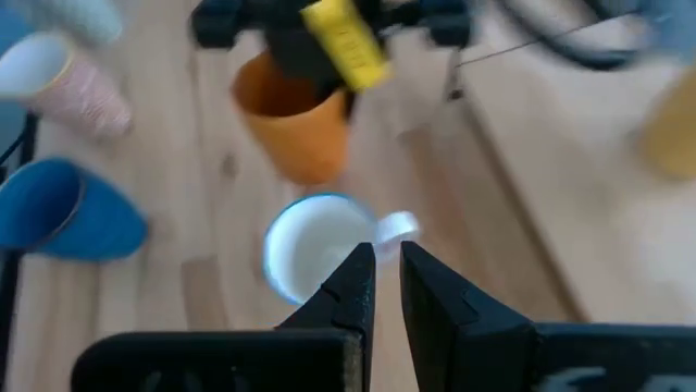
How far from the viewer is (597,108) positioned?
0.332 metres

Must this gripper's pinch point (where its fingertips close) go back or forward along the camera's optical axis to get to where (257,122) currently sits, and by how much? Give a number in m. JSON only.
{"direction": "forward", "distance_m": 0.140}

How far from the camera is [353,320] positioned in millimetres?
61

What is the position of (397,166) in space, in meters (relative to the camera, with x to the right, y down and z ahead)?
(0.047, -0.033, 0.386)

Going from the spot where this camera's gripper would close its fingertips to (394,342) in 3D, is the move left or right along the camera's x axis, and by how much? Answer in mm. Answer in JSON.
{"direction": "right", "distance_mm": 25}

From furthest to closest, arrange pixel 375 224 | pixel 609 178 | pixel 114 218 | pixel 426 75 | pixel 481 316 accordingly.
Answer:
pixel 426 75, pixel 114 218, pixel 609 178, pixel 375 224, pixel 481 316

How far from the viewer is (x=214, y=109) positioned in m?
0.446

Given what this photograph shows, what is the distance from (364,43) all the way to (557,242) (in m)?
0.231

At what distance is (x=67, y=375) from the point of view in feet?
1.115

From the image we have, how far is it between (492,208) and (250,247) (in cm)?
25.1

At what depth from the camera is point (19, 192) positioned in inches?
12.47

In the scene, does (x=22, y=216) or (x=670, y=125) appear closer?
(x=670, y=125)

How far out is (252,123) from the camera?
253mm

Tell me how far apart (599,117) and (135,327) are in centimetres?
49.6

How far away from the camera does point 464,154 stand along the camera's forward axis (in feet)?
1.250

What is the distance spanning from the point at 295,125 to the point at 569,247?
0.786 ft

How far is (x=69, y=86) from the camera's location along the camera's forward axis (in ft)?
1.195

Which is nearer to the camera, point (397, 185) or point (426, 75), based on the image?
point (397, 185)

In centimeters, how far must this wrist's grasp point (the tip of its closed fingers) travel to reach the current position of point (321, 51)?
16.4

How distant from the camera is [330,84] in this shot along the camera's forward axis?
0.840 ft

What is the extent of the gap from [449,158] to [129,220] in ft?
1.113

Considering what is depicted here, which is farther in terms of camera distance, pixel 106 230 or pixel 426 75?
pixel 426 75

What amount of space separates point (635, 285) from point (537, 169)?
0.384ft

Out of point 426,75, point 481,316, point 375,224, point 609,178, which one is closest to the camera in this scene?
point 481,316

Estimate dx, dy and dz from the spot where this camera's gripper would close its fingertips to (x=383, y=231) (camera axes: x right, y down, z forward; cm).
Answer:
(1.1, 0.7, 15.2)

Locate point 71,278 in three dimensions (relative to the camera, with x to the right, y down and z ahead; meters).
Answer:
(-0.309, 0.089, 0.379)

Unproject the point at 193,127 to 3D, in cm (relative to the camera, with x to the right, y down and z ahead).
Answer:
(-20.2, -8.6, 43.9)
